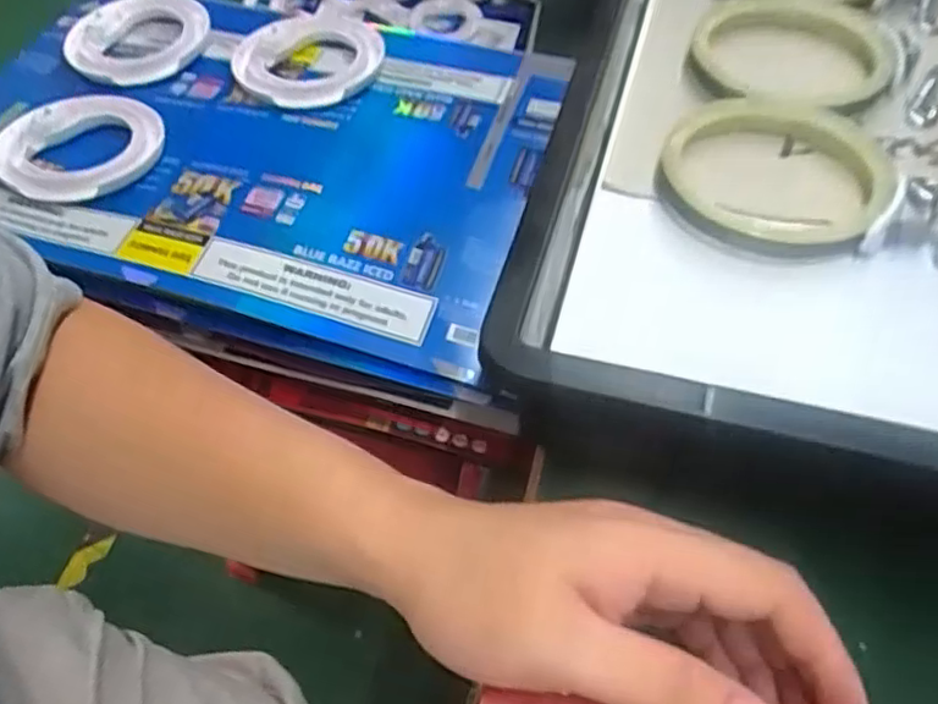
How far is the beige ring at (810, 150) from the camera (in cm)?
42.8
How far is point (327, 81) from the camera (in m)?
0.67
